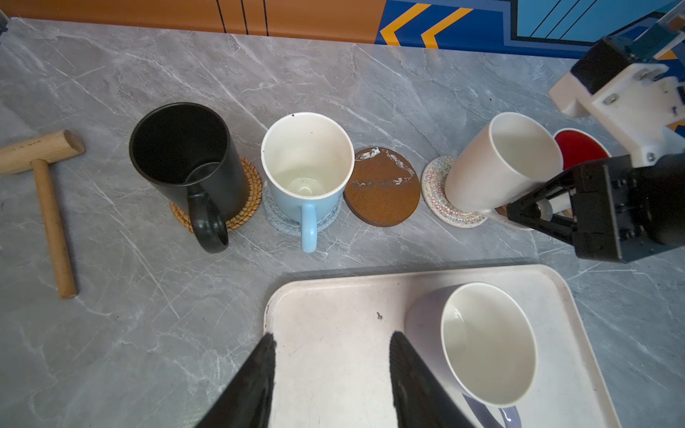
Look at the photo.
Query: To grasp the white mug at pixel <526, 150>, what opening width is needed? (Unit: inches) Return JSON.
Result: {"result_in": 2.9}
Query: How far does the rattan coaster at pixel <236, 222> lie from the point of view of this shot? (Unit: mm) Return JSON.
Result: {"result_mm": 289}
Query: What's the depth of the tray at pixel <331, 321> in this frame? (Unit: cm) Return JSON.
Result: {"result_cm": 26.8}
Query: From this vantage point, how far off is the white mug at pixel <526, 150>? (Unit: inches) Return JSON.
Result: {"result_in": 11.0}
